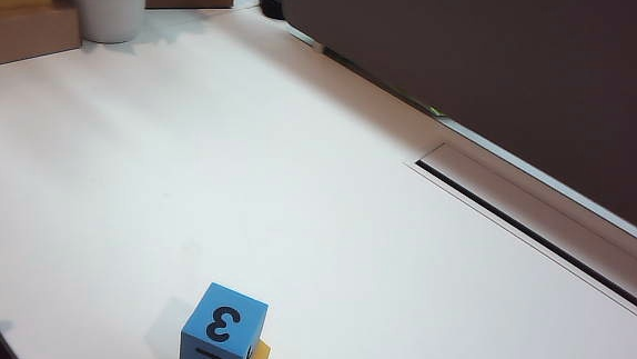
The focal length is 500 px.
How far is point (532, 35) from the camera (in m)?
0.674
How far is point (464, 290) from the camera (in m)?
0.581
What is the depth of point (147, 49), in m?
0.855
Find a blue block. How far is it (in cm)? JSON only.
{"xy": [224, 325], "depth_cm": 37.7}
